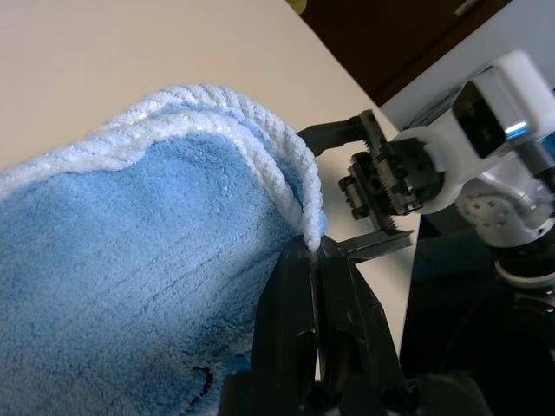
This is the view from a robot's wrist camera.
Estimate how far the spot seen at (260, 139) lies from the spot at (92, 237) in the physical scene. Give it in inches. 2.7 inches
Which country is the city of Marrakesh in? Marrakesh is in Morocco.
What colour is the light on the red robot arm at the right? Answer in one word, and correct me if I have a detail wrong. White-not-red
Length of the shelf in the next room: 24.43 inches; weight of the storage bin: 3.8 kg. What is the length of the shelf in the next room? The shelf in the next room is 24.43 inches long.
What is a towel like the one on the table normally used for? It is normally used for drying or wiping things.
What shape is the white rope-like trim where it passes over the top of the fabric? It is curved, like an arch.
